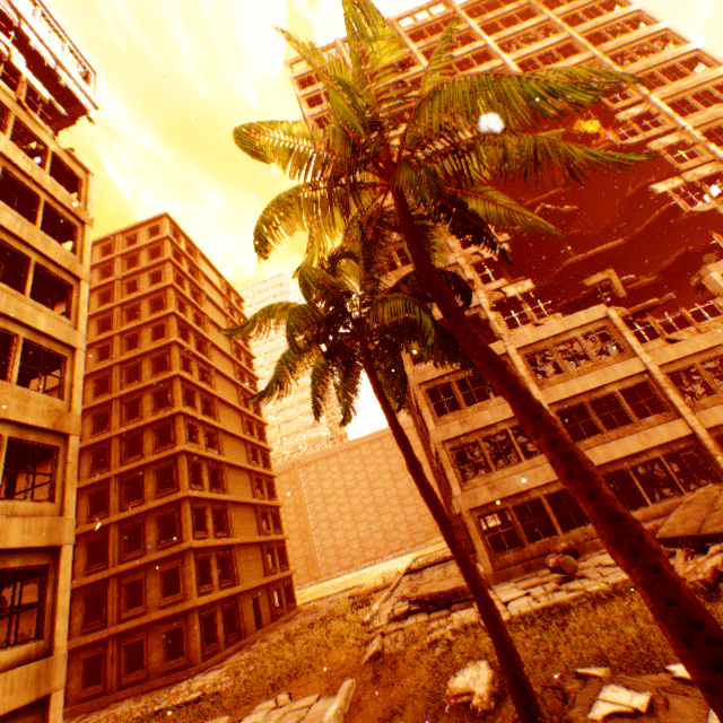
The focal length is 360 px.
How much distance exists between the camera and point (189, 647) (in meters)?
20.0

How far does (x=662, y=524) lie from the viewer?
10578mm

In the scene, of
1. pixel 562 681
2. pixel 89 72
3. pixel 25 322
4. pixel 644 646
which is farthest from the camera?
pixel 89 72

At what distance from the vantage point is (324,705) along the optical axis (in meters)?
9.98

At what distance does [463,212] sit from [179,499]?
24.3m

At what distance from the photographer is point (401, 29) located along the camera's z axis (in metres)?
30.8

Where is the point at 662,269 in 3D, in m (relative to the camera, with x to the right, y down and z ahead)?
(18.86, -5.77, 22.64)

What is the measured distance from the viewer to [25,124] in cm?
1337

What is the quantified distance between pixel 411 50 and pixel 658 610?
37843mm

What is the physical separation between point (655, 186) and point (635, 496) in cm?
1730

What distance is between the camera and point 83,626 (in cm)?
2150

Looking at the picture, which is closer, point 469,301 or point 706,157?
point 469,301

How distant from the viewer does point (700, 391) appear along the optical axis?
2216cm

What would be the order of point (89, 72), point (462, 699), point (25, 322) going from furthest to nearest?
point (89, 72), point (25, 322), point (462, 699)

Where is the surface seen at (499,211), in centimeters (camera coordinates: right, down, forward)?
(338, -366, 884)

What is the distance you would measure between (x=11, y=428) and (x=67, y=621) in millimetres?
4897

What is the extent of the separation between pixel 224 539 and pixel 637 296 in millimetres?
33199

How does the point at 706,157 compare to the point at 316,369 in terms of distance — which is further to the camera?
the point at 706,157

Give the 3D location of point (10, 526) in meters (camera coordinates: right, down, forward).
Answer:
(-7.97, 3.76, 8.21)

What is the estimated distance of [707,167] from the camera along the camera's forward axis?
64.6ft

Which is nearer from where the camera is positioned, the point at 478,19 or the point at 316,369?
the point at 316,369

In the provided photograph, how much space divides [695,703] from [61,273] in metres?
18.1

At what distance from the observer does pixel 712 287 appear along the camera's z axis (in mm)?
17156
